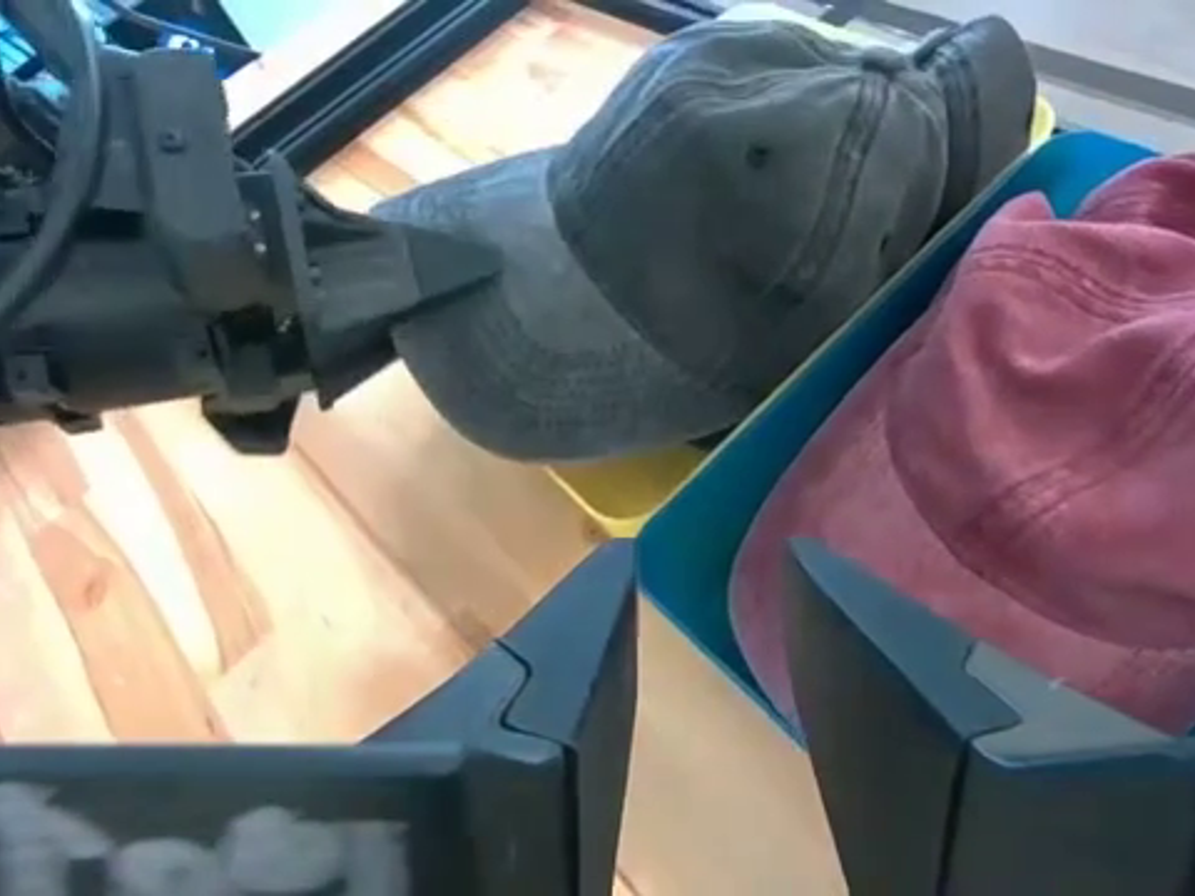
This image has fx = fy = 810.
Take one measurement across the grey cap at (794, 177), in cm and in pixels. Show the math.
Physical span ≈ 25.8 cm
Endpoints: (427, 390), (1021, 46)
Apparent span = √((1021 − 427)² + (390 − 46)²) = 686 px
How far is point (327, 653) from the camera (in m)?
0.360
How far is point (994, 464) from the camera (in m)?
0.238
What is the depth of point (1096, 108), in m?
1.510
